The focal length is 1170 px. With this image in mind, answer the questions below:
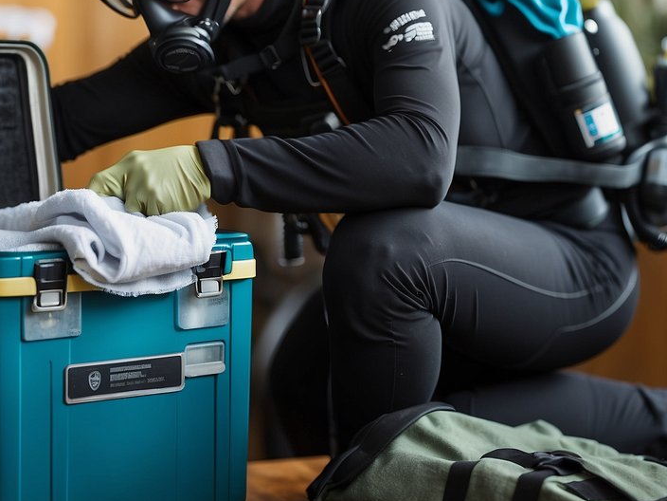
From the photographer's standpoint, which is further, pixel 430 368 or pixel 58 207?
pixel 430 368

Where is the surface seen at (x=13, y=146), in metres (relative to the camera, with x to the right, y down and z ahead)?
(-0.45, -0.15, 1.63)

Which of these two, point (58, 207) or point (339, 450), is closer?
point (58, 207)

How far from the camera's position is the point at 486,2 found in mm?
1715

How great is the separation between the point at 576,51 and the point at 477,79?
5.7 inches

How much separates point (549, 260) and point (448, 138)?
0.29 meters

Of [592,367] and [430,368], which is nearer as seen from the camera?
[430,368]

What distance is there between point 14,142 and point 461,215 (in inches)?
25.0

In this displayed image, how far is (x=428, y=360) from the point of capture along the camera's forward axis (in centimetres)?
150

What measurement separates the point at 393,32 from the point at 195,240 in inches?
16.4

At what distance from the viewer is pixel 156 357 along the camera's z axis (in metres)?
1.32

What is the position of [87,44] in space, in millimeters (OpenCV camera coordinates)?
(-748, -628, 3506)

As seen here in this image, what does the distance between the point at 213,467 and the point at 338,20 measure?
62 centimetres

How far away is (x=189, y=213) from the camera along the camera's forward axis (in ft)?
4.26

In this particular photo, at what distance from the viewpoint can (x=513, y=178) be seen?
5.47 ft

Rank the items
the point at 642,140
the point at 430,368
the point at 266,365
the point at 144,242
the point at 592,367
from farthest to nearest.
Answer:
1. the point at 592,367
2. the point at 266,365
3. the point at 642,140
4. the point at 430,368
5. the point at 144,242

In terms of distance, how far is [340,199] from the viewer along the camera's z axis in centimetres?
141

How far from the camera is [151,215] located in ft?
4.41

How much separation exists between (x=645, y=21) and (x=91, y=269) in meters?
2.45

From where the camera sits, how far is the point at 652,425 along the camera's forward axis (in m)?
1.76

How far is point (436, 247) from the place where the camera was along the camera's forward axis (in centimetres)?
147

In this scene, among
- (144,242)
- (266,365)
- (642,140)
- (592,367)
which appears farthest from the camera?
(592,367)

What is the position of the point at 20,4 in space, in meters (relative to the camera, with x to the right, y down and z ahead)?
(-0.94, -0.74, 3.45)
